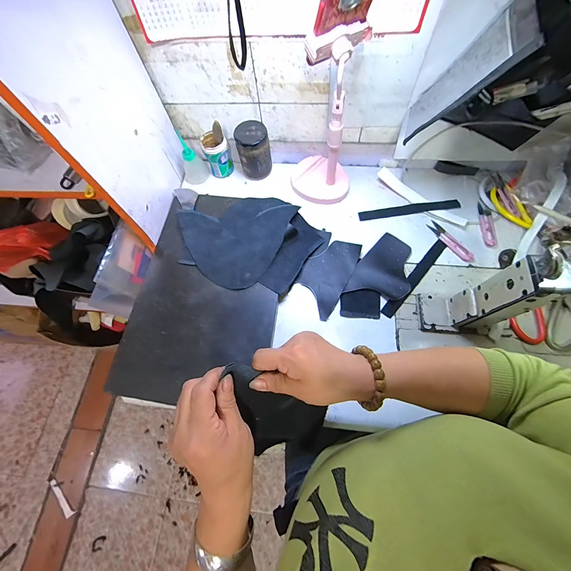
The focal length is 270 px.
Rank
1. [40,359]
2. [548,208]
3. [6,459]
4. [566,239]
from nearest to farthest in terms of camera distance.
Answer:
1. [566,239]
2. [548,208]
3. [6,459]
4. [40,359]

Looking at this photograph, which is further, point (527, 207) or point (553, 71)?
point (527, 207)

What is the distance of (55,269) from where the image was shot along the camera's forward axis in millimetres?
545

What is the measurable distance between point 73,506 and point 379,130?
1.639 meters

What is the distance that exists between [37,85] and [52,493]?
1456 millimetres

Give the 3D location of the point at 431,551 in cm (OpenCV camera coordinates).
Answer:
(9.7, 17.8, 18.2)

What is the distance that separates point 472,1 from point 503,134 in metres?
0.252

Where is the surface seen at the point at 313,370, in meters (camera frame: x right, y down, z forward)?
(0.026, 0.079, 0.251)

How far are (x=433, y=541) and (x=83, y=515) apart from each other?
4.633 feet

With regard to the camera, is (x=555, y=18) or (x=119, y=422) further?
(x=119, y=422)

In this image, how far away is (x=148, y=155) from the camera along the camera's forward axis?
498mm

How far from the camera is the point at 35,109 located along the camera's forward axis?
299 mm

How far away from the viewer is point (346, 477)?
237 millimetres

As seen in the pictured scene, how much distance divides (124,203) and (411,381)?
18.97 inches

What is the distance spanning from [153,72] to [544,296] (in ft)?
2.257

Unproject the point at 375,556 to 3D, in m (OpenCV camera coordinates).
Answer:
(0.061, 0.184, 0.185)

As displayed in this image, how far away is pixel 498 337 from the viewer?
1.482 feet

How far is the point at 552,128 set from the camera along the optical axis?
1.494 ft

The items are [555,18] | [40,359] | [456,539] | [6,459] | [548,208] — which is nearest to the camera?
[456,539]

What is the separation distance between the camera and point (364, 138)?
0.572 m

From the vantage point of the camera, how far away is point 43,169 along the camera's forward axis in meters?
0.442

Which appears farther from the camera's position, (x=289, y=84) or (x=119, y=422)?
(x=119, y=422)

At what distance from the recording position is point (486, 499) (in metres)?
0.198
